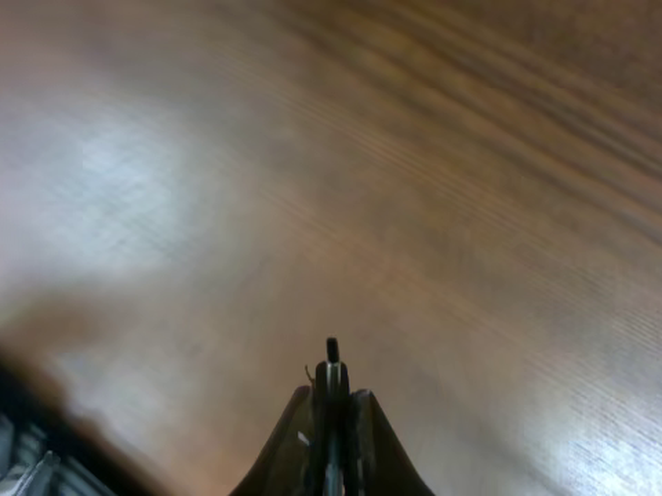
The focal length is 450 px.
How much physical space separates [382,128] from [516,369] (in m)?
0.123

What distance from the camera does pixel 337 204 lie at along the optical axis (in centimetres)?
21.5

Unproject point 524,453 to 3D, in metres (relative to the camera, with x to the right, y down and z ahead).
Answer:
(0.091, 0.097, 0.207)

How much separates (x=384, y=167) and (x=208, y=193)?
100 mm

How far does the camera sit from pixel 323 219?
0.220m

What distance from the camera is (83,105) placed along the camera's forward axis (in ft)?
0.873

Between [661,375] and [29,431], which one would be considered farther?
[29,431]

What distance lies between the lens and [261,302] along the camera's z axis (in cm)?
24.8

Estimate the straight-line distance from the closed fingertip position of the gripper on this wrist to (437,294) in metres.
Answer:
0.120

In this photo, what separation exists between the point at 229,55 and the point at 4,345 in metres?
0.314

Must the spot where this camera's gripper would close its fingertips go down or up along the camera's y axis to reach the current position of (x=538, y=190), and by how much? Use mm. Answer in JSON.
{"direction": "up", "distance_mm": 58}

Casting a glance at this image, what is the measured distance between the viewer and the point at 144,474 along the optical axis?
33.4cm

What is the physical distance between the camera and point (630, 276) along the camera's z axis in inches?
6.72

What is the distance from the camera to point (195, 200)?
0.818 ft

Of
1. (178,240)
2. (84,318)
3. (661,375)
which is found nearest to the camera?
(661,375)

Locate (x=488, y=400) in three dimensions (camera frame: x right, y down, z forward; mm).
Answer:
(74, 72, 208)

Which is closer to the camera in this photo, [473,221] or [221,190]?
[473,221]

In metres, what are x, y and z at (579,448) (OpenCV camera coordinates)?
(0.111, 0.090, 0.196)

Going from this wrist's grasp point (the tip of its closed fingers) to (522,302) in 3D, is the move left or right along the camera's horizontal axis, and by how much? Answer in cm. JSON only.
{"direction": "right", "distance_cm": 8.0}

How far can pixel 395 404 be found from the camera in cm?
22.9

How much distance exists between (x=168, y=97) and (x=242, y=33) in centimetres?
5.6

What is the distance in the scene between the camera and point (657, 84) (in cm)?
15.3

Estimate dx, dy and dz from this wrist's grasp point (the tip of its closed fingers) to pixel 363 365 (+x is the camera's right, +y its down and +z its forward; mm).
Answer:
(14, 26, 136)

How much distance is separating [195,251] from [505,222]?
0.168 meters

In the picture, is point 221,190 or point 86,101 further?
point 86,101

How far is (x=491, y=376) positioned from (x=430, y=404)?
35 millimetres

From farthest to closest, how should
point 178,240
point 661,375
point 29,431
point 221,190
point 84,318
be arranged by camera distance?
point 29,431 > point 84,318 > point 178,240 > point 221,190 > point 661,375
